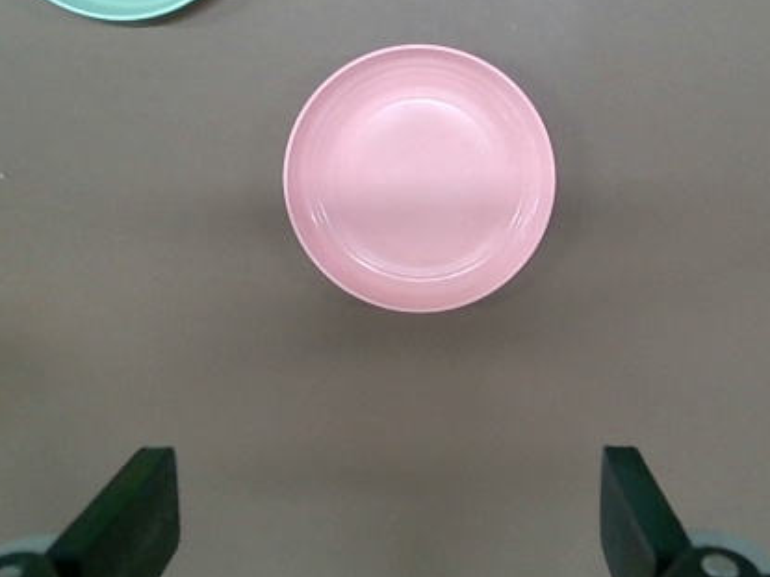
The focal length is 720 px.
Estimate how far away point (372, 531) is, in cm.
59.6
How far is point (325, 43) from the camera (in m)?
0.530
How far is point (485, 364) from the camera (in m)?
0.572
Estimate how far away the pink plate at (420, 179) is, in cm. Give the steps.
Physical size ≈ 19.8 cm
Opposite edges: (282, 179), (555, 179)
Apparent size = 555 - 282 = 273 px
Depth = focal length × physical size / apparent size = 720 × 19.8 / 273 = 52.2 cm
